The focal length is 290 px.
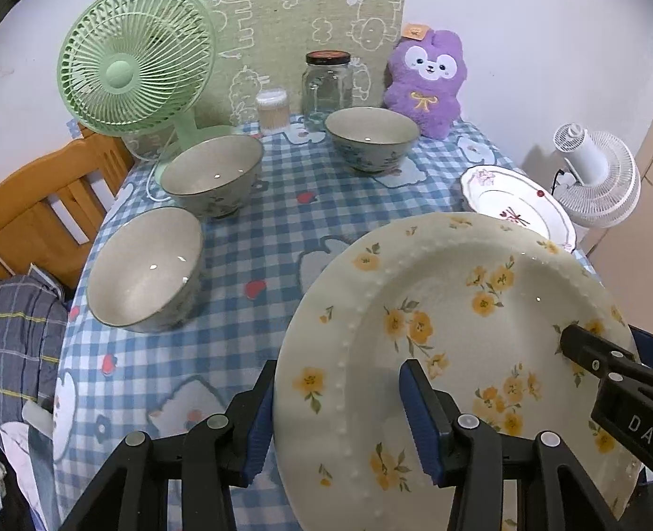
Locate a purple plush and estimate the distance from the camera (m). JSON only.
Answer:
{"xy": [425, 83], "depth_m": 0.395}

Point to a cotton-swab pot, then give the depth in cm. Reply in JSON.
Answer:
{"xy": [272, 109], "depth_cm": 42.9}

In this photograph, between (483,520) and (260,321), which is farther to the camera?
(260,321)

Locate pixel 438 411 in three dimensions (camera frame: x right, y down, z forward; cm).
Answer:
(3.3, 4.3, 7.4)

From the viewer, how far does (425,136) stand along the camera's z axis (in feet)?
1.528

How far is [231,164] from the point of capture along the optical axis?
34.4 cm

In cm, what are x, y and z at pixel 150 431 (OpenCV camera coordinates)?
(-15.8, 14.0, 18.9)

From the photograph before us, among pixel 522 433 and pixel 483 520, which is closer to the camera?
pixel 483 520

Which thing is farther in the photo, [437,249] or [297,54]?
[297,54]

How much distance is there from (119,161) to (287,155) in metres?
0.365

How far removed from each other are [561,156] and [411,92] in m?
0.415

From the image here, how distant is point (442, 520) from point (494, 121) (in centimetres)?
76.4

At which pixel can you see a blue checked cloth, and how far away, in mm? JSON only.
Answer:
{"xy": [281, 225], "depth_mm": 328}

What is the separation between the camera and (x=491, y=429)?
62mm

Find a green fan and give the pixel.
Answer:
(135, 69)

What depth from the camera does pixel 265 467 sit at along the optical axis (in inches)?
6.94

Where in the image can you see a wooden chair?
(31, 206)

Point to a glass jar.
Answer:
(328, 83)

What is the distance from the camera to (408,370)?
0.101m

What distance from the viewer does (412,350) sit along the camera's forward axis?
0.128m

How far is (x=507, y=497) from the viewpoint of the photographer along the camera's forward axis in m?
0.080

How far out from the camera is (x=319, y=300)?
0.390 ft

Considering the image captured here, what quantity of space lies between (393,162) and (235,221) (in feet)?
0.690
